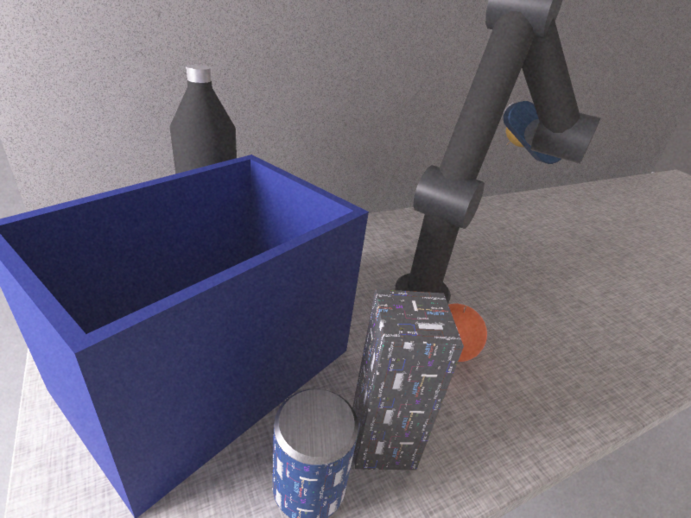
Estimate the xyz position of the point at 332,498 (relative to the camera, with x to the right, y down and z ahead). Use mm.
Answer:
(-12, 218, 380)

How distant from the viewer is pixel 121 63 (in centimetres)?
63.6

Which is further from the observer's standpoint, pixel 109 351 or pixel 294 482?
pixel 294 482

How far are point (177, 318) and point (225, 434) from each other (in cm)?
18.7

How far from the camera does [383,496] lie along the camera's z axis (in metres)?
0.426

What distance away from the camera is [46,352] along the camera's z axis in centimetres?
35.4

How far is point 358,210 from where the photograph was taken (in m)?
0.461

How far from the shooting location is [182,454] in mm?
396

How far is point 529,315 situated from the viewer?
2.275 feet

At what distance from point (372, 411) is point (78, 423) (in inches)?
11.03

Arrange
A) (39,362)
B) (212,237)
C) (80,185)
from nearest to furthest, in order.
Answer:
(39,362), (212,237), (80,185)

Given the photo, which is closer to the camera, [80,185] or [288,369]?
[288,369]

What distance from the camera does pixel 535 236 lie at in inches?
36.36

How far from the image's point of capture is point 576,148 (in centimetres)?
60.1

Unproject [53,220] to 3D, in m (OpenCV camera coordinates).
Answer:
(-0.275, -0.036, 0.396)

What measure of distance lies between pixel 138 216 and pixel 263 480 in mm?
310

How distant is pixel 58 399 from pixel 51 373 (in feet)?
0.226
